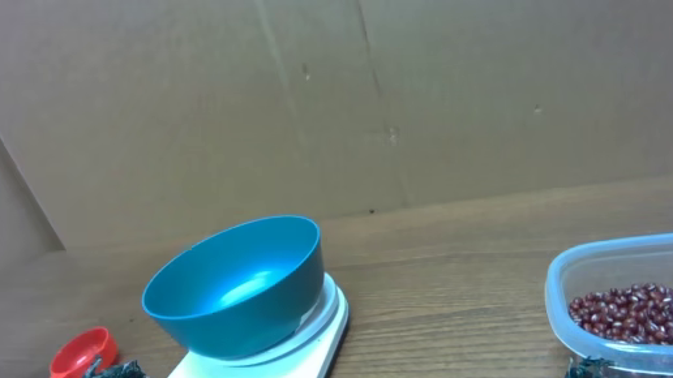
Judging by the image, how wide do you think the blue bowl at (244, 282) is?

I'd say 5.4 in.

